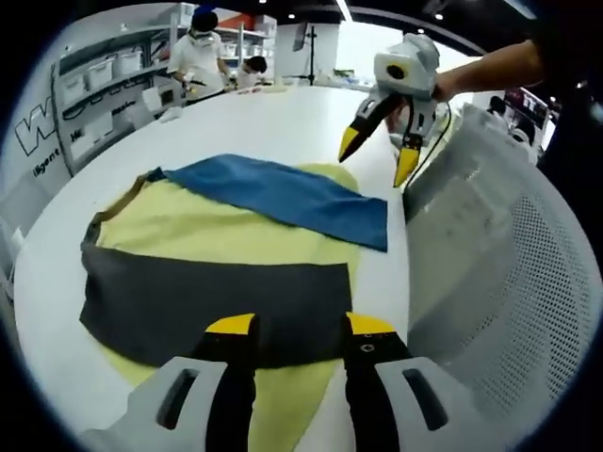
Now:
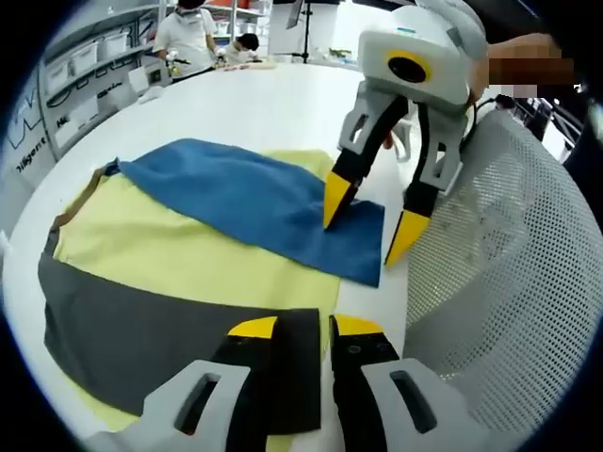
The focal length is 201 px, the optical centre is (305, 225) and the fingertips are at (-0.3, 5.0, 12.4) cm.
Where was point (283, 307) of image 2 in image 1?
[322, 264]
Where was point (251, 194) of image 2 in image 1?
[290, 193]
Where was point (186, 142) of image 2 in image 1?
[227, 156]
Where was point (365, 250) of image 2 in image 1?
[376, 228]
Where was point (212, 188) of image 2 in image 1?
[259, 189]
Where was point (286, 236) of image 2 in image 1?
[320, 220]
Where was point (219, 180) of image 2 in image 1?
[263, 184]
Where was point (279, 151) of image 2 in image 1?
[306, 164]
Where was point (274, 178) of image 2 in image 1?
[306, 183]
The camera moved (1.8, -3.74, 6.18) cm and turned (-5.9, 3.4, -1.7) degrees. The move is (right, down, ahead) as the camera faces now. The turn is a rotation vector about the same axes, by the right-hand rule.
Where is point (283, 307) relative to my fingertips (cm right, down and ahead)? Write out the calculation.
In image 1: (322, 264)
Lens distortion: too large to triangulate
Depth: about 12.7 cm
Right of the camera: about -1.5 cm
Down from the camera: about 5.6 cm
From the fingertips = (right, down, depth) - fingertips = (-1.5, 5.6, 12.7) - (-0.3, 5.0, 12.4) = (-1.2, 0.6, 0.3) cm
Between the fingers? yes
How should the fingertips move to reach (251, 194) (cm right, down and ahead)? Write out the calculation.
In image 1: (290, 193)
Lens distortion: small
With the camera's turn undone = (290, 193) rotated by (5.9, -3.4, 1.7) degrees = (279, 170)
Parallax in x = 279 - 251 = 28 px
Pixels from centre = 279 - 305 = -26 px
Depth = (focal length * move right - pixels from centre * move ahead) / parallax = (201 * 1.8 - (-26) * 6.18) / 28 = (361.8 - (-160.68)) / 28 = 522.48 / 28 = 18.7 cm
Right of the camera: about -5.3 cm
Down from the camera: about -3.0 cm
From the fingertips = (right, down, depth) - fingertips = (-5.3, -3.0, 18.7) - (-0.3, 5.0, 12.4) = (-5.0, -8.0, 6.3) cm
Between the fingers? no
